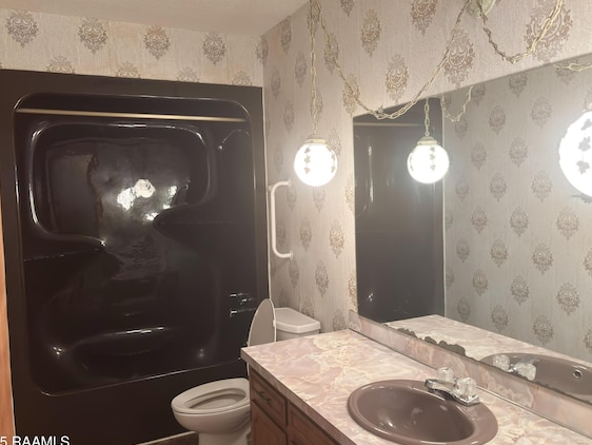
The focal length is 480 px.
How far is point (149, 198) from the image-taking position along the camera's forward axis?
3331mm

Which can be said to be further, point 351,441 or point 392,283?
point 392,283

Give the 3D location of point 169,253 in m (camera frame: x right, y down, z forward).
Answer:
(-0.90, 0.22, 3.40)

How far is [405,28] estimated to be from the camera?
1.93 m

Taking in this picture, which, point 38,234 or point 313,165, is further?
point 38,234

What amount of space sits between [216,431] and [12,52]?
2382mm

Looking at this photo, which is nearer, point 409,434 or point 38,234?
point 409,434

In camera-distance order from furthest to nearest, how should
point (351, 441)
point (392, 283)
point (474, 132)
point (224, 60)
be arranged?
point (224, 60)
point (392, 283)
point (474, 132)
point (351, 441)

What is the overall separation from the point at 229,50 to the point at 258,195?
101cm

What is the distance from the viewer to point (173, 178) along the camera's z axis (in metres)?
3.40

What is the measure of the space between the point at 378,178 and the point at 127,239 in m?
1.91

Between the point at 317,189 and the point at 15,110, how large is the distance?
178 centimetres

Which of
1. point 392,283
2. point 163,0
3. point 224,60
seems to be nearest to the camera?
point 392,283

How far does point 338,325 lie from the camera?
8.31ft

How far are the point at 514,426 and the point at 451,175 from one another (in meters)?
0.85

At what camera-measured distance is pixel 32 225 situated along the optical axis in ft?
9.58

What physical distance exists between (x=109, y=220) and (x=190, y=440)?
4.97ft

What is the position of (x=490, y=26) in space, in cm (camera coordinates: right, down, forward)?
(63, -63, 153)

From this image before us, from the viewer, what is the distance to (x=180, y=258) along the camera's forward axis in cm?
343

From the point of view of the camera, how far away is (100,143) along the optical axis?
3250 millimetres

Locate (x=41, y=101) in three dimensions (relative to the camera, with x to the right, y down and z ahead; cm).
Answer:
(-154, -73, 290)

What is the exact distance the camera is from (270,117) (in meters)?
3.26

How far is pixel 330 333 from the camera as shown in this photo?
7.60ft
